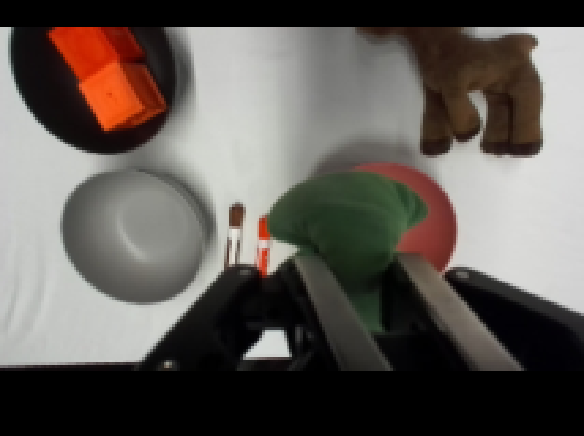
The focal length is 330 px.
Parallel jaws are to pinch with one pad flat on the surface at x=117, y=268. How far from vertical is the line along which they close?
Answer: About 58 deg
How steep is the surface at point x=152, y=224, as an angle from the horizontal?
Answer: About 1 deg
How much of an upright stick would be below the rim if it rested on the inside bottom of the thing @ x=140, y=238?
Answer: About 2.2 inches
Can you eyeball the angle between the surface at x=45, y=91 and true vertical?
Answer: About 36 deg
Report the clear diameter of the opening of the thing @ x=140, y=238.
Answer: About 6.4 inches
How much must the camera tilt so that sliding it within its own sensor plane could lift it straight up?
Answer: About 71 deg
